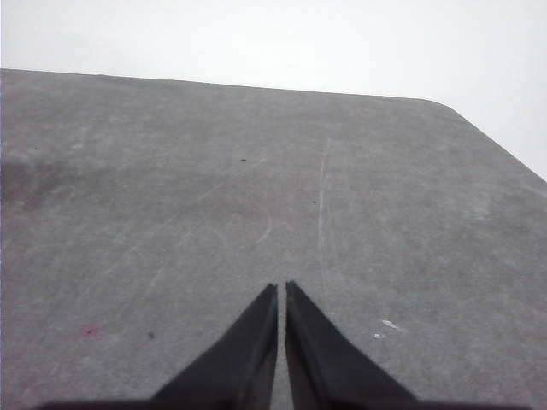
Question: Point (x=451, y=94) or point (x=243, y=161): which one is nearer the camera?
Answer: Point (x=243, y=161) is closest.

Question: Point (x=179, y=131) or point (x=337, y=209): which one is nearer the camera?
Answer: Point (x=337, y=209) is closest.

Question: Point (x=218, y=360) or point (x=54, y=51): which one is nearer the camera?
Answer: Point (x=218, y=360) is closest.

Question: how far away is point (x=369, y=102) from the camera in this shot
Answer: About 0.686m from the camera.

